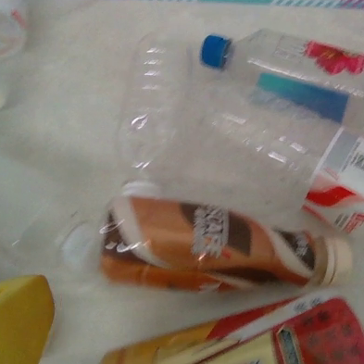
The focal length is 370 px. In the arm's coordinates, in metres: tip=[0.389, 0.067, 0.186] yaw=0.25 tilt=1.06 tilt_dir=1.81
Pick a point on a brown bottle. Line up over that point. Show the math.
Brown bottle: at (212, 248)
Where the gripper would land: (229, 347)
Error right in the picture ≈ -0.010 m
Error up in the picture ≈ 0.055 m
Picture right, in the arm's axes = (cos(yaw), sin(yaw)) = (cos(0.25), sin(0.25)) = (0.969, 0.247)
Picture up, in the arm's axes = (-sin(yaw), cos(yaw)) = (-0.247, 0.969)
Move = error right * picture right + error up * picture up = -0.010 * (0.969, 0.247) + 0.055 * (-0.247, 0.969) = (-0.023, 0.051) m
New position = tip + move = (0.389, 0.067) + (-0.023, 0.051) = (0.366, 0.118) m
Distance to move = sqrt((-0.023)^2 + 0.051^2) = 0.056 m
Lined up to begin with (within 0.02 m)? 0.056 >= 0.02, so no
